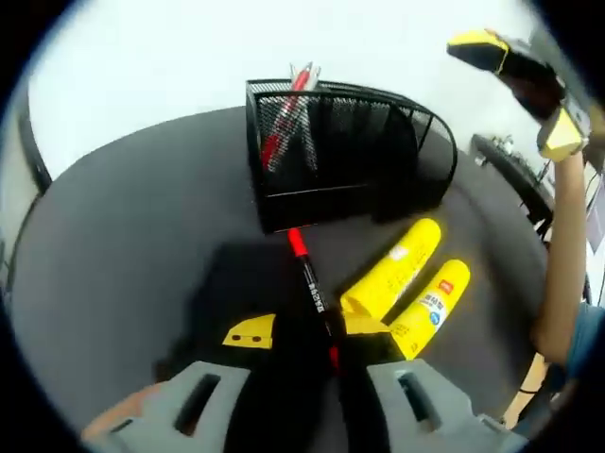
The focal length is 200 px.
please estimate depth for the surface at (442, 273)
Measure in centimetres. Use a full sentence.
In camera coordinates, the surface at (442, 273) has a depth of 12.8 cm.

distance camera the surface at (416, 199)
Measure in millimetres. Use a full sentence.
The z-distance from the camera to the surface at (416, 199) is 199 mm.

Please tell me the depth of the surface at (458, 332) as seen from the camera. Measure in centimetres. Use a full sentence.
From the viewpoint of this photo, the surface at (458, 332) is 11.3 cm away.

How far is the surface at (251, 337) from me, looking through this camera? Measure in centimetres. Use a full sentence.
From where the picture was taken, the surface at (251, 337) is about 8.0 cm away.

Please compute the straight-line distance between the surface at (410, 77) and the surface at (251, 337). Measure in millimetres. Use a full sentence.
The direct distance between the surface at (410, 77) and the surface at (251, 337) works out to 745 mm.

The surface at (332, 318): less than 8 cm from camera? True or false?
False.

